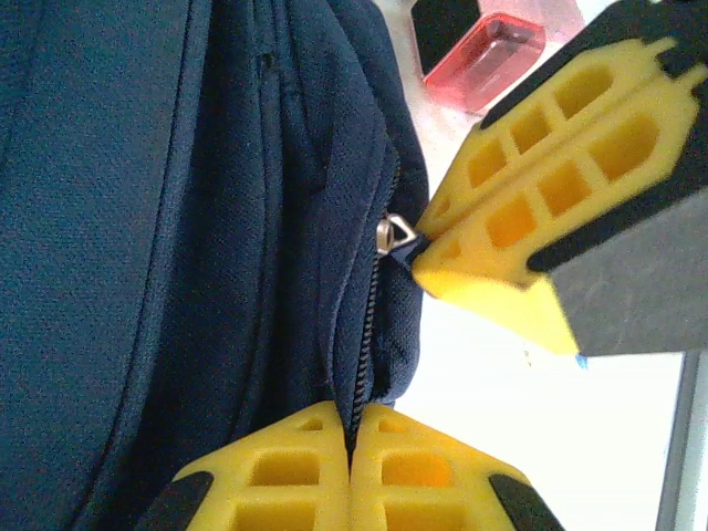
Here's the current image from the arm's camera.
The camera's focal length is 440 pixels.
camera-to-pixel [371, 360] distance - 10.1 centimeters
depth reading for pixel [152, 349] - 8.5 centimeters
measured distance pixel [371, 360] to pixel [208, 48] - 8.6 centimeters
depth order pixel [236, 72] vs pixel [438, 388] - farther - Pixel [438, 388]
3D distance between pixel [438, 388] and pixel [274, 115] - 13.3 centimeters
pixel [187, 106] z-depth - 9.0 centimeters
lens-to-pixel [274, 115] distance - 10.6 centimeters
